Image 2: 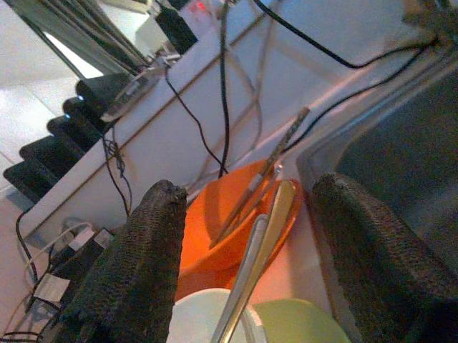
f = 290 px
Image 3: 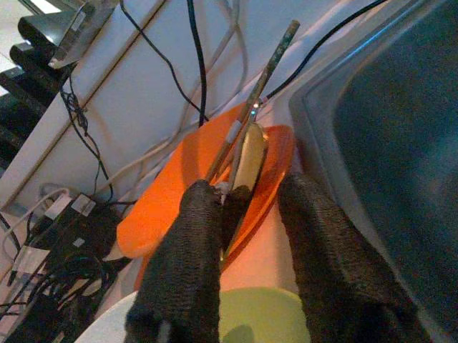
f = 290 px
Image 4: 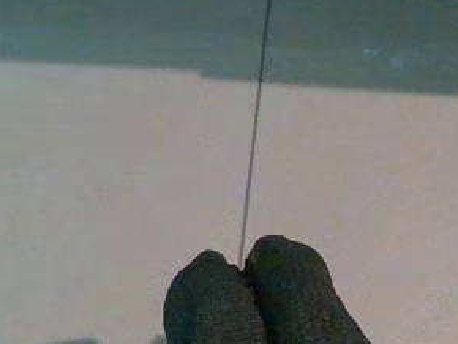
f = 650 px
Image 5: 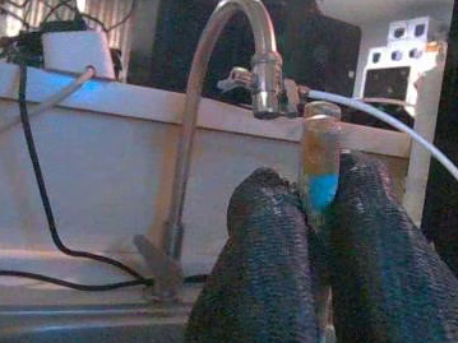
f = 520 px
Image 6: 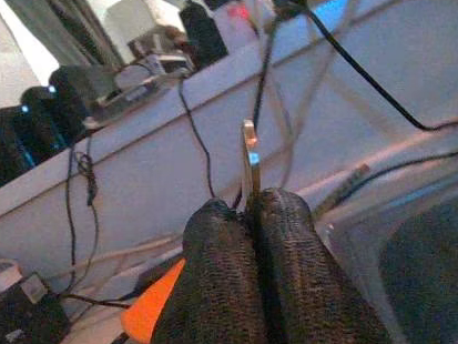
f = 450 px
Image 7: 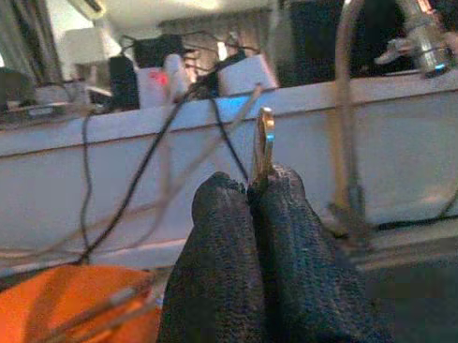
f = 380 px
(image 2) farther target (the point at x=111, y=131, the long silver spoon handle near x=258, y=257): The point at x=111, y=131.
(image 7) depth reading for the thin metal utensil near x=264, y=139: 9cm.
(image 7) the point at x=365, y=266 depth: 48cm.
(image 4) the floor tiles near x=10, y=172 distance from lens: 69cm.
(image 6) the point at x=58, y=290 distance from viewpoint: 66cm.
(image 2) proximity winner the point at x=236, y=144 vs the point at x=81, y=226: The point at x=236, y=144.
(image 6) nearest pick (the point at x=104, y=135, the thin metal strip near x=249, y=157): The thin metal strip near x=249, y=157.
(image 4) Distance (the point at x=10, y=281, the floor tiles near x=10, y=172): 12cm.
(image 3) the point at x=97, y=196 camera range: 57cm.
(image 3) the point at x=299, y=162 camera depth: 26cm.
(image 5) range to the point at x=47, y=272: 57cm.
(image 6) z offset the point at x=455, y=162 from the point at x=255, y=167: 43cm.
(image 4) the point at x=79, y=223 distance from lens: 67cm.
